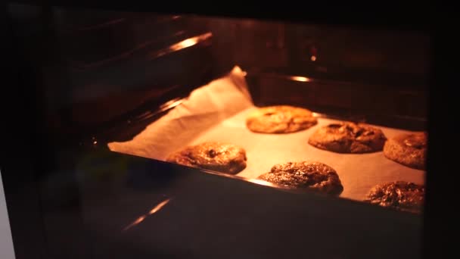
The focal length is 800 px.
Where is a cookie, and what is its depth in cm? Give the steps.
Location: (305, 176)
Opposite edges: (259, 176), (341, 183)
Span in the image = √((341 − 259)² + (183 − 176)²) = 82 px
Actual span ≈ 8.3 cm
Distance from the camera = focal length × actual span ÷ span in the image = 800 × 8.3 ÷ 82 = 81.0 cm
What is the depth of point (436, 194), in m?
0.537
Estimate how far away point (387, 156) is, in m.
0.874
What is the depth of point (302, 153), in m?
0.897
